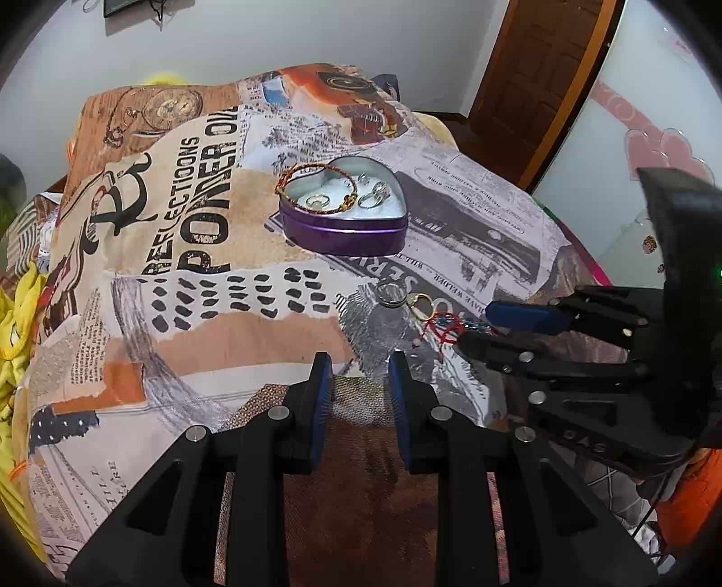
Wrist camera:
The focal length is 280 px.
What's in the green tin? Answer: The tin is purple, holding jewelry.
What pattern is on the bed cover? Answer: It has a collage print of newspaper-style text, pictures and dark dashes.
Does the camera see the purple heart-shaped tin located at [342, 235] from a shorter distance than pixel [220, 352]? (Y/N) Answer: N
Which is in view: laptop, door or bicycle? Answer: Door
